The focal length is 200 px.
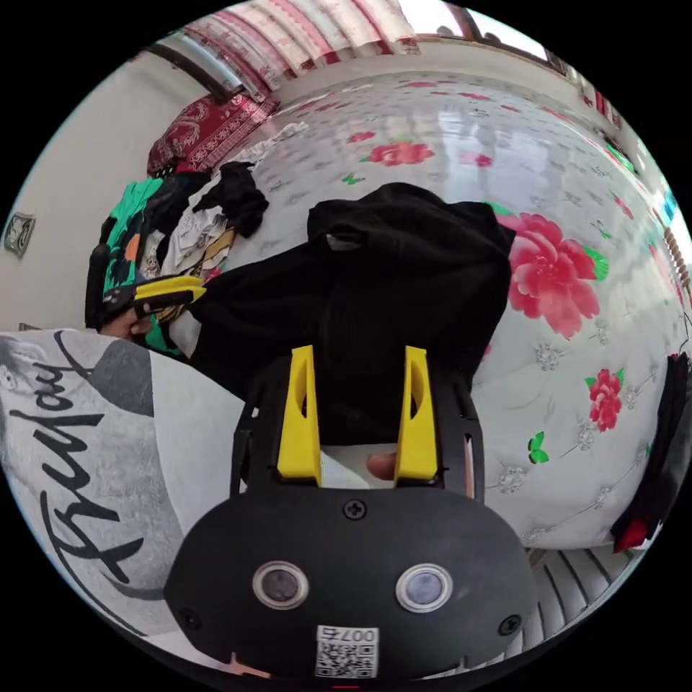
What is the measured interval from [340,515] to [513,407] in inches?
9.04

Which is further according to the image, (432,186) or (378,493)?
(432,186)

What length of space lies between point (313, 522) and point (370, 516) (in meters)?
0.015

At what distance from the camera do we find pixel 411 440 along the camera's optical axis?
0.067 metres

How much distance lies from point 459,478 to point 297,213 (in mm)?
468

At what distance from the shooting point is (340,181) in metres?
0.340

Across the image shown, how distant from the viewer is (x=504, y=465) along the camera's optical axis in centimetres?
16.0

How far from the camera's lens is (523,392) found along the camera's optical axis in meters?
0.172

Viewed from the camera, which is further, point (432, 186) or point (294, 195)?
point (294, 195)

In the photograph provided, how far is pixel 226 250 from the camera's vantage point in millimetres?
415

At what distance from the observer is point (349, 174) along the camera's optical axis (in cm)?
33.7

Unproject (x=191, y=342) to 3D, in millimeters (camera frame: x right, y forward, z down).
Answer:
(-370, 407, -26)

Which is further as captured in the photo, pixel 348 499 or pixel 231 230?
pixel 231 230

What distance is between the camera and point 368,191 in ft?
1.019

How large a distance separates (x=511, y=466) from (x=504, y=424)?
50 mm

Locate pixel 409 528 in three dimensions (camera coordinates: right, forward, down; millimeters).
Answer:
(17, 39, 45)

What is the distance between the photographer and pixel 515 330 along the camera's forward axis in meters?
0.187

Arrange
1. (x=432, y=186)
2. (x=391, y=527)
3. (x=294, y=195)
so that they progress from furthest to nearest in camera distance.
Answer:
(x=294, y=195) → (x=432, y=186) → (x=391, y=527)

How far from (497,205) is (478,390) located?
0.975 feet

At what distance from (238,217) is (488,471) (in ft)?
2.167

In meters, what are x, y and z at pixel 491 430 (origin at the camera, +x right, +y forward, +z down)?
(0.160, 0.177, 0.085)

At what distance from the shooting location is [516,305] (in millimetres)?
190

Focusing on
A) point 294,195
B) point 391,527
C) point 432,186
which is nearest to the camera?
point 391,527
